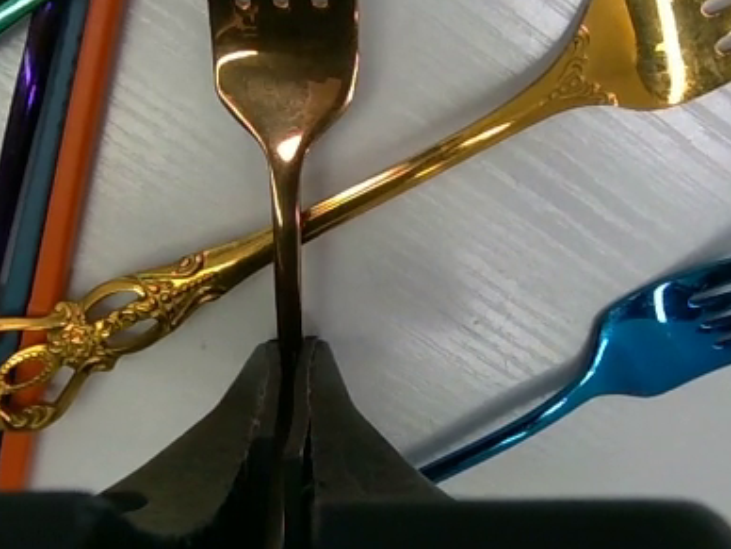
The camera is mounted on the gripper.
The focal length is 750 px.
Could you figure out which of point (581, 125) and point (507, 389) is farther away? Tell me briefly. Point (507, 389), by depth.
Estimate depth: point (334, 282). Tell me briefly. 5.8 in.
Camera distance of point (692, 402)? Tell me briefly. Looks like 6.4 in.
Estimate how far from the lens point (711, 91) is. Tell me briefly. Estimated at 5.2 in.
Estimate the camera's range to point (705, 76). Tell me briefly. 5.0 in from the camera.
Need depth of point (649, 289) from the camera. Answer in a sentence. Point (649, 289) sits about 5.8 in away.
